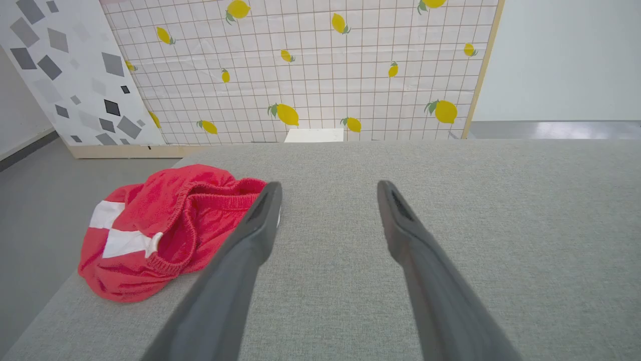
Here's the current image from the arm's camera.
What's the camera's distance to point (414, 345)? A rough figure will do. It's roughly 19 cm from the lens.
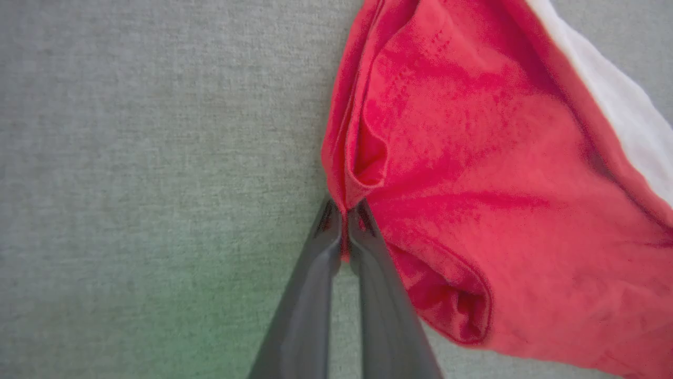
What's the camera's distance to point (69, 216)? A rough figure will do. It's roughly 10 cm from the lens.
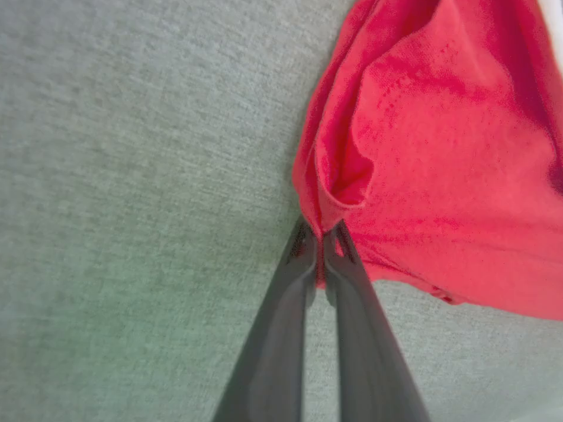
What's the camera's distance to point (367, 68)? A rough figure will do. It's roughly 11 cm from the lens.
